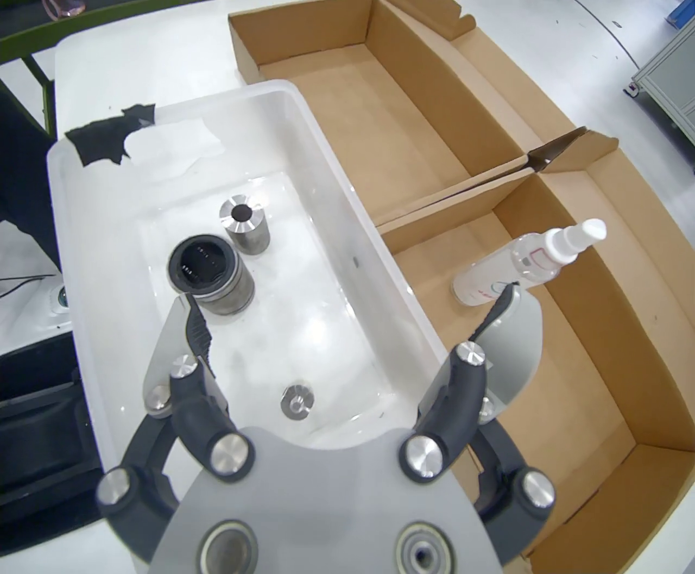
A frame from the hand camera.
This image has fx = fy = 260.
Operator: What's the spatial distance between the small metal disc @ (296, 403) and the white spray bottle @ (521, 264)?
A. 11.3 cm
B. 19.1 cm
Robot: B
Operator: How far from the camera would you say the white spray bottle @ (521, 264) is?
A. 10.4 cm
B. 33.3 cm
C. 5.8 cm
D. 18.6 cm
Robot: D
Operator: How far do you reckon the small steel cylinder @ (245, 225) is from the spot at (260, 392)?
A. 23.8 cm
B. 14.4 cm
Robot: B
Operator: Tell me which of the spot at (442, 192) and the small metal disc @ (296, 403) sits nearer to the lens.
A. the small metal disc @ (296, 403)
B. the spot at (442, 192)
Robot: A
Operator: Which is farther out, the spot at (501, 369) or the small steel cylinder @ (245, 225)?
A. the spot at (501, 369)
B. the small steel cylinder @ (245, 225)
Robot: B
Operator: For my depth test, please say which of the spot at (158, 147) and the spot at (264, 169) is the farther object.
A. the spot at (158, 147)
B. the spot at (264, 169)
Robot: B
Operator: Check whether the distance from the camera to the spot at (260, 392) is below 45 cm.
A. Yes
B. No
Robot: A
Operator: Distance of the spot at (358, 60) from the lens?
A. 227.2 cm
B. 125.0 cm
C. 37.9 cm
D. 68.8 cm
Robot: C
